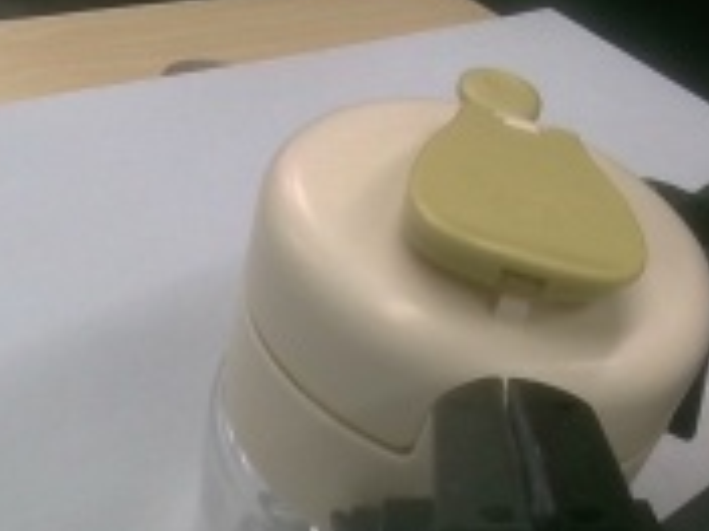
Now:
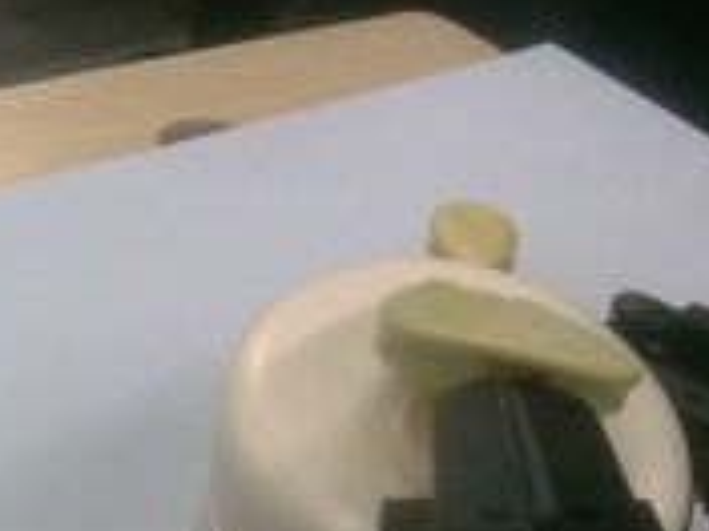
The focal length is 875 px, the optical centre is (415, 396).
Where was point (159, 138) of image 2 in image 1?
[164, 71]
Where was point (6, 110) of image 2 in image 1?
[7, 40]
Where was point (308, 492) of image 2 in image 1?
[346, 275]
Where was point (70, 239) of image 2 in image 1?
[75, 153]
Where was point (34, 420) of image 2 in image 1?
[40, 313]
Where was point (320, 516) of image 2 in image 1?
[358, 297]
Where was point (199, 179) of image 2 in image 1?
[203, 106]
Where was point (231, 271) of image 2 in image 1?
[236, 191]
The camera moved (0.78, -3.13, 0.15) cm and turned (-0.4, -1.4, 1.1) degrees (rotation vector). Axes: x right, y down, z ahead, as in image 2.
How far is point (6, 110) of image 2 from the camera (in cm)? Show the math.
In image 1: (7, 40)
Lens distortion: small
With the camera's turn undone = (7, 40) rotated by (0.4, 1.4, -1.1) degrees = (25, 44)
Parallax in y = 44 - 110 = -66 px
Pixels from centre = 44 - 396 = -352 px
Depth = (focal length * move down - pixels from centre * move ahead) / parallax = (875 * (-3.13) - (-352) * 0.15) / (-66) = (-2738.75 - (-52.8)) / (-66) = -2685.95 / (-66) = 40.7 cm
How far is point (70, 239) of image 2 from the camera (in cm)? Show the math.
In image 1: (75, 153)
Lens distortion: small
With the camera's turn undone = (75, 153) rotated by (0.4, 1.4, -1.1) degrees = (94, 155)
Parallax in y = 155 - 239 = -84 px
Pixels from centre = 155 - 396 = -241 px
Depth = (focal length * move down - pixels from centre * move ahead) / parallax = (875 * (-3.13) - (-241) * 0.15) / (-84) = (-2738.75 - (-36.15)) / (-84) = -2702.6 / (-84) = 32.2 cm
